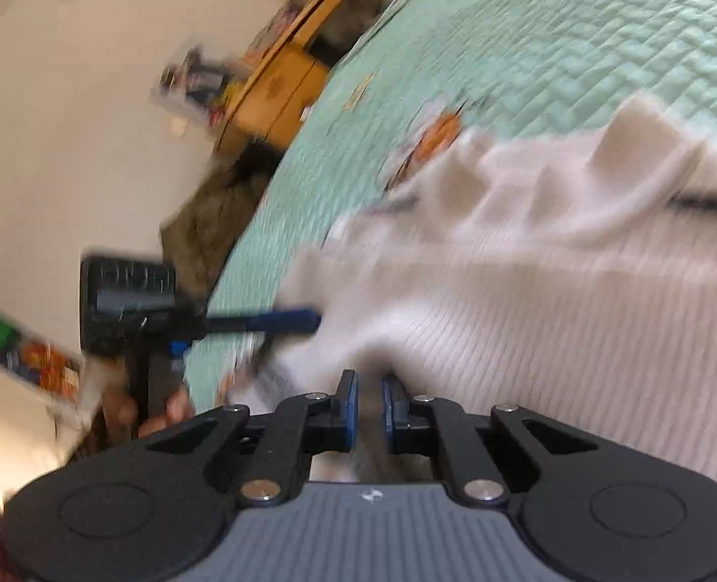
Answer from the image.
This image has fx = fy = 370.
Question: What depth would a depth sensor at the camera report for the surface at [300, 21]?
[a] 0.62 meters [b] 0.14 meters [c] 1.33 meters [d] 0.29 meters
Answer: c

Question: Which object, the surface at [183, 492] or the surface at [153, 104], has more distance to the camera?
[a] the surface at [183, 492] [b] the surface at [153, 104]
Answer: b

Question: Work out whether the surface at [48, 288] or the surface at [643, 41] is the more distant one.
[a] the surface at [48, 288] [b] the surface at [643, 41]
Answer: a

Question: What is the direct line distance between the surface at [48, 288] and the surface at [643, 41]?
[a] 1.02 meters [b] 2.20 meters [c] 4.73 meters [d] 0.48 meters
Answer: b

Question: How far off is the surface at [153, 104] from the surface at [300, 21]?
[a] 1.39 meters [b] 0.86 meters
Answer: b

